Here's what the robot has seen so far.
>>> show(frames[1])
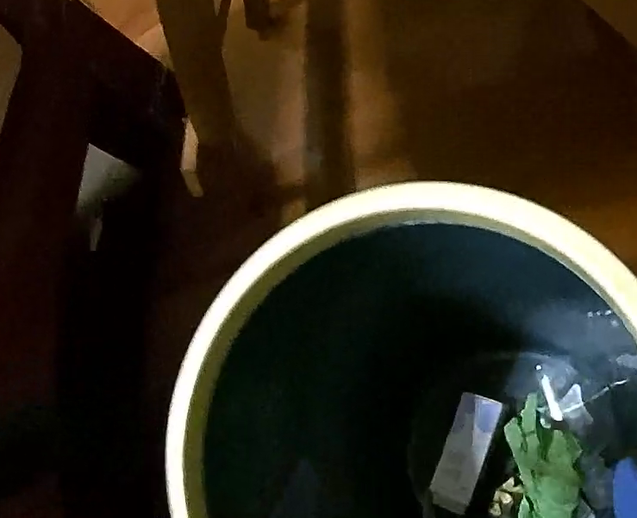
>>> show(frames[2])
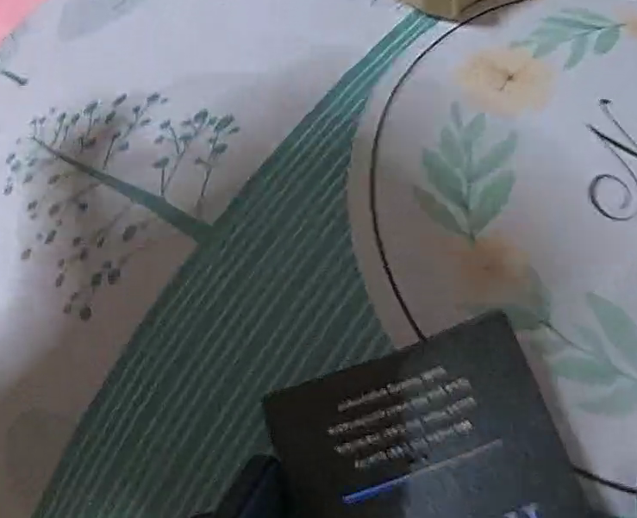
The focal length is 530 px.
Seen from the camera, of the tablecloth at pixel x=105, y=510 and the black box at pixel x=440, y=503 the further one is the tablecloth.
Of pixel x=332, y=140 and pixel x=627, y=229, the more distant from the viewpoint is pixel x=332, y=140.
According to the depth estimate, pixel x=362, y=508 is eleven centimetres from the camera.
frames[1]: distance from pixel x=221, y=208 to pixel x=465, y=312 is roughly thirty-nine centimetres
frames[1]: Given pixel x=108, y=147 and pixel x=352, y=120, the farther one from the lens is pixel x=108, y=147.
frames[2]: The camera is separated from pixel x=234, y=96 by eighteen centimetres.
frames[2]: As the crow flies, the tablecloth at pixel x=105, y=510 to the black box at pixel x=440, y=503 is ten centimetres.
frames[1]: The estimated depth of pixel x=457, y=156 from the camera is forty-eight centimetres.
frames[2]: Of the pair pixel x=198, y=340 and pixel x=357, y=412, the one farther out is pixel x=198, y=340.
